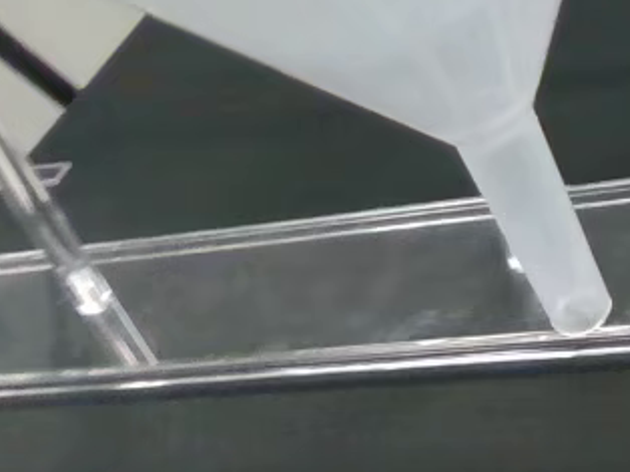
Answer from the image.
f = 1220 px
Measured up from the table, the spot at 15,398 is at 0.000 metres.
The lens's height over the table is 0.312 metres.
